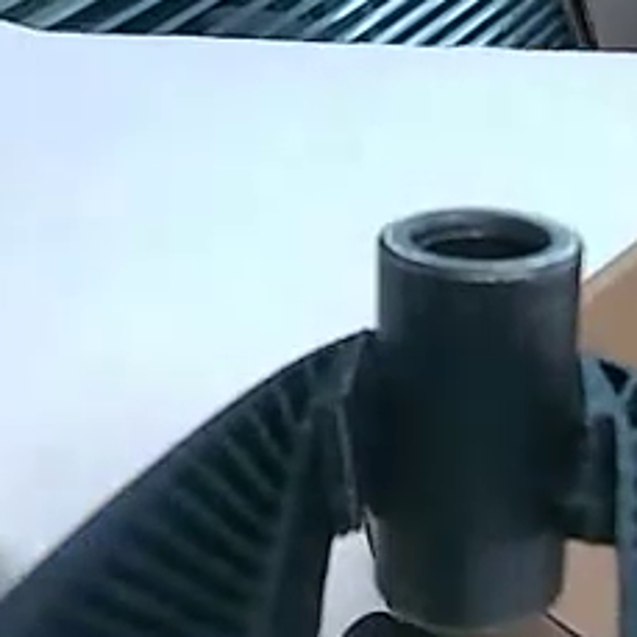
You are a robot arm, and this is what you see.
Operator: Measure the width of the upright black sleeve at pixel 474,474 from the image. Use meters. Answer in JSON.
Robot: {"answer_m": 0.019}
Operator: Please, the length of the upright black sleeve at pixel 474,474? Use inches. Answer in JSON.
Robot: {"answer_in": 1.5}
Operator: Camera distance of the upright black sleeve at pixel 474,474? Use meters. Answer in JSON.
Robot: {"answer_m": 0.112}
